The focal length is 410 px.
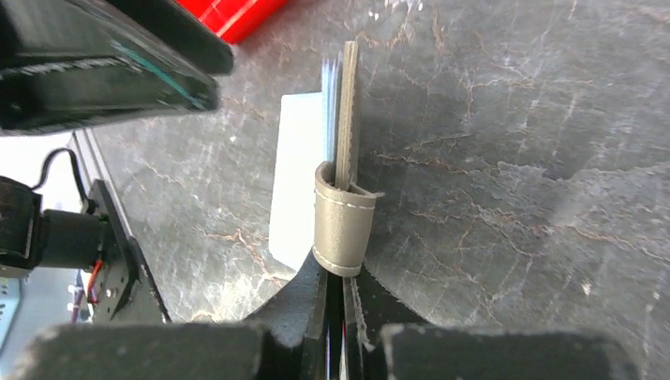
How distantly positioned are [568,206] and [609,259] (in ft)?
0.08

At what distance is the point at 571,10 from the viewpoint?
170 millimetres

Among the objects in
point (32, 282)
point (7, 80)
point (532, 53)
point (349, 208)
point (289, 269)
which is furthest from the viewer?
point (32, 282)

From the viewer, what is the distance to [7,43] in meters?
0.15

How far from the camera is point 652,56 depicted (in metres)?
0.15

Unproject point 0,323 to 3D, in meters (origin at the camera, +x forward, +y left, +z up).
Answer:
(0.684, 0.569, -0.227)

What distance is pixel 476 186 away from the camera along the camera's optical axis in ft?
0.60

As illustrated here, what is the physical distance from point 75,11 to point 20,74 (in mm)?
34

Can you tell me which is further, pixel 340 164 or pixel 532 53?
pixel 532 53

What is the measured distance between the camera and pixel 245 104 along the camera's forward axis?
1.084ft

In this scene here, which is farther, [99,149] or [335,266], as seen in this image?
[99,149]

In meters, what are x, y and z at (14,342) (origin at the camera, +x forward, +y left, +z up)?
(0.673, 0.538, -0.257)

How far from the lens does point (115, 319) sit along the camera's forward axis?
0.41 m

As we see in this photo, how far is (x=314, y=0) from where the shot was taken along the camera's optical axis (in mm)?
294

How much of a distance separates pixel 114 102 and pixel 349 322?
0.14 meters

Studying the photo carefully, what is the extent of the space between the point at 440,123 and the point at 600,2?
7.9cm

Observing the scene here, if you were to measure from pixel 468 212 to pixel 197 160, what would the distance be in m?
0.26

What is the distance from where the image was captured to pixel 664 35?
14.6 cm

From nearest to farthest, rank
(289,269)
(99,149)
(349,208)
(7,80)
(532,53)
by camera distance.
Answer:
(349,208)
(7,80)
(532,53)
(289,269)
(99,149)

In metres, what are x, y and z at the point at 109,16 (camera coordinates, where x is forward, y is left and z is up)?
(0.146, 0.080, 0.061)

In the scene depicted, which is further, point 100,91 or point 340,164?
point 100,91

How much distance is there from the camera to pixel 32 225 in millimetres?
398

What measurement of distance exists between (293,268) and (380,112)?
109mm
